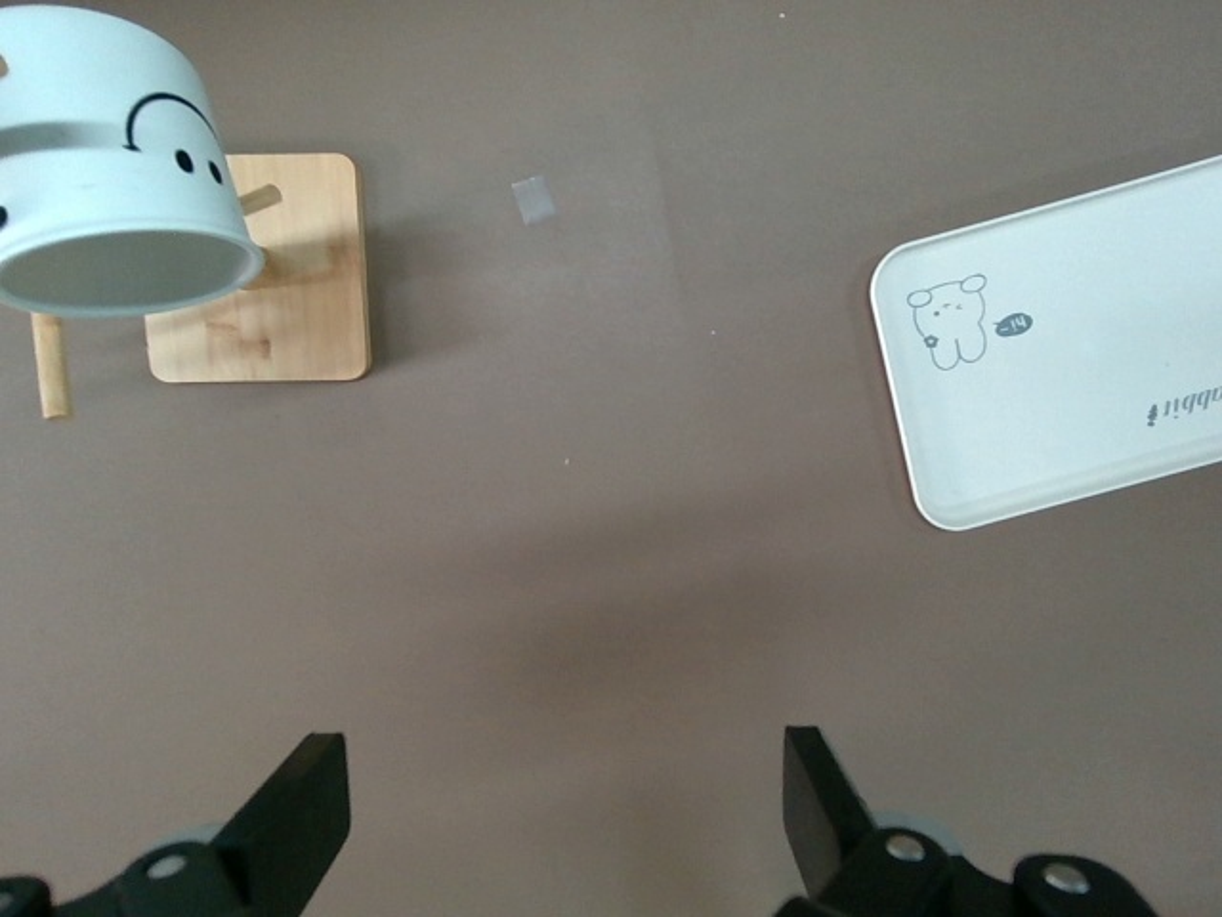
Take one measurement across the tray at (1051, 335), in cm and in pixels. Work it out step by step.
Real span ~ 22.0 cm
Opposite edges: (1035, 208), (1111, 490)
Apparent span = sqrt((1111 - 1035)**2 + (490 - 208)**2) = 292 px
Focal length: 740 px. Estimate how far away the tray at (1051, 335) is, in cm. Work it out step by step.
Depth = focal length * real span / apparent span = 740 * 22.0 / 292 = 55.8 cm
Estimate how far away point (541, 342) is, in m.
0.548
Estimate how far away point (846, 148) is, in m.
0.529
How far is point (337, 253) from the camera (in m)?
0.528
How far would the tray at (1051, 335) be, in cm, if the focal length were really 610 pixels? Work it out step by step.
Depth = focal length * real span / apparent span = 610 * 22.0 / 292 = 46.0 cm
